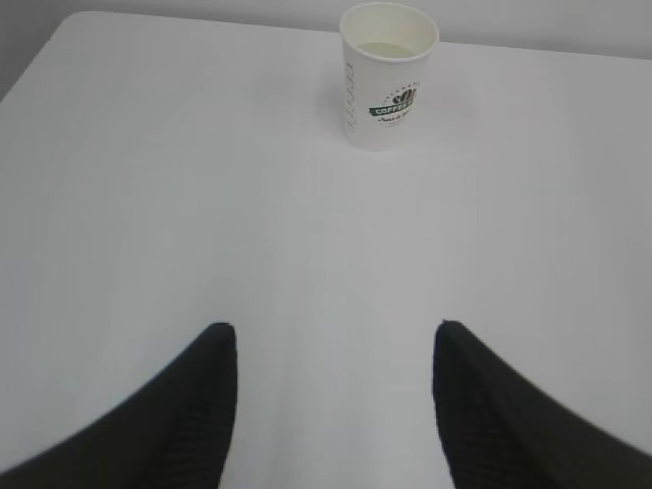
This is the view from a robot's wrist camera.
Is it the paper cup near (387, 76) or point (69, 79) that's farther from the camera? Point (69, 79).
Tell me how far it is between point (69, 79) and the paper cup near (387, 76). 357 mm.
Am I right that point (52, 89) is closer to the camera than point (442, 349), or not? Nope.
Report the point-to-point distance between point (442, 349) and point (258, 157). 403 mm.
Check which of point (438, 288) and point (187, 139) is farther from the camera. Point (187, 139).
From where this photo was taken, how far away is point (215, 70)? 573 mm.
